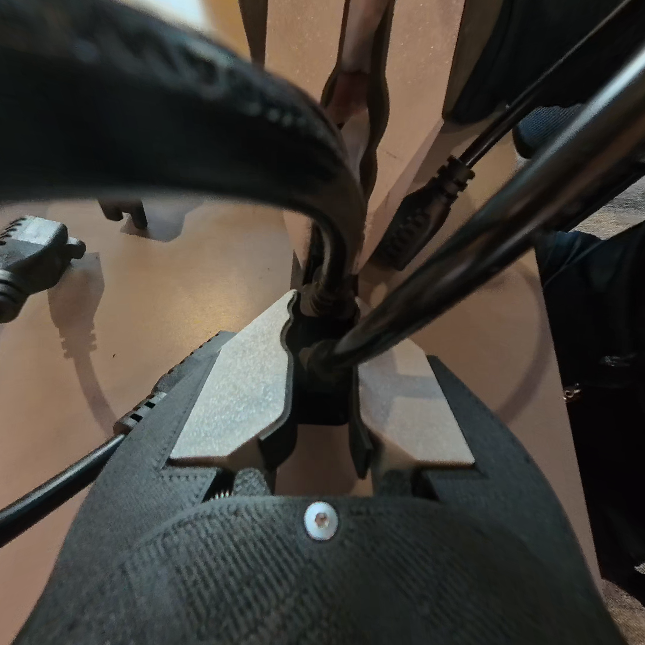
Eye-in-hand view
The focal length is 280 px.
depth diff the point at column 618, row 552 - the point at column 52, row 202: 10.0 centimetres
camera range to the point at column 50, row 254: 15.5 centimetres
nearer to lens (the point at column 352, row 223 / the point at column 109, row 239): The point at column 352, row 223
the point at column 109, row 239 ↔ the point at column 618, row 552 distance: 55.2 centimetres
deeper of the point at column 179, row 106 and the point at column 211, row 33: The point at column 211, row 33
